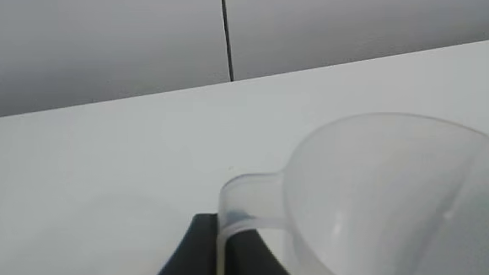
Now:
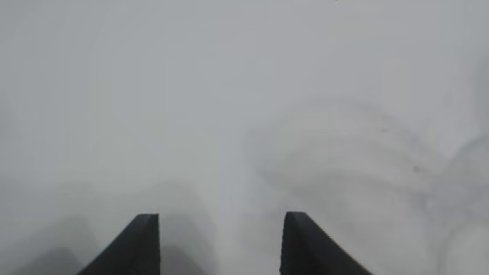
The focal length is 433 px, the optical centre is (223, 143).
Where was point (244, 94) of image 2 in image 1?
out of view
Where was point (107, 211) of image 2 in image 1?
out of view
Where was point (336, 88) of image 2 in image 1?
hidden
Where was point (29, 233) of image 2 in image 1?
out of view
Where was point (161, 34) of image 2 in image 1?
[87, 253]
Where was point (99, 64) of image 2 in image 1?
out of view
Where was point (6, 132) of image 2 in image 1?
out of view
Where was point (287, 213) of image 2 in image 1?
on the gripper
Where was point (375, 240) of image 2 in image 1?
out of view
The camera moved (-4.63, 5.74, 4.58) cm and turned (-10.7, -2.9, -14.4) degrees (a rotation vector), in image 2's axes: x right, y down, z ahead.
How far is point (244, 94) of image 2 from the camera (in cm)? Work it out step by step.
In image 1: out of view, so can't triangulate
Estimated depth ≈ 22.0 cm
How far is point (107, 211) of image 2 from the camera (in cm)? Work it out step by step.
In image 1: out of view, so can't triangulate
Estimated depth ≈ 18.2 cm
